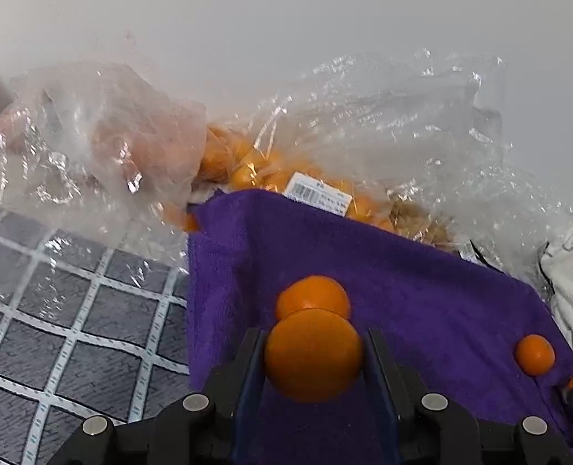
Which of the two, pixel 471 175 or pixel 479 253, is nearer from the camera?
pixel 479 253

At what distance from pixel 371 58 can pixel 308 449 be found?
1.122ft

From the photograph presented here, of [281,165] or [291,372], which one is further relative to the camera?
[281,165]

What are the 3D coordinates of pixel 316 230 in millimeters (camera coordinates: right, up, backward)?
(23, 1, -262)

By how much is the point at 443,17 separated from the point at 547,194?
0.845 feet

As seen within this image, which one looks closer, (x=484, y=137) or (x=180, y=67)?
(x=180, y=67)

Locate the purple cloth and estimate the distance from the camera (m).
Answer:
(420, 288), 0.286 m

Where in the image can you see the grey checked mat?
(14,338)

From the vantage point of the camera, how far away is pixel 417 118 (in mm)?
344

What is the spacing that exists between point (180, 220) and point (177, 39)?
8.71 inches

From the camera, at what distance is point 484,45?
301mm

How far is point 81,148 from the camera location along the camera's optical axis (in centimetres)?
19.8

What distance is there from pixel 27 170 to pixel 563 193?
0.66 m

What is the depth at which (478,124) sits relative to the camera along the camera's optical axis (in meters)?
0.35

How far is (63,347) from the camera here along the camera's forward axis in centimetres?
13.6

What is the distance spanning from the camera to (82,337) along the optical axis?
0.474 ft

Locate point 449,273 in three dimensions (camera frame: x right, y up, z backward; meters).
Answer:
(0.153, -0.038, -0.294)

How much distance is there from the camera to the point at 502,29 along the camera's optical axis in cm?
28.5

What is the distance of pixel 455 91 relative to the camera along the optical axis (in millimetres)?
335
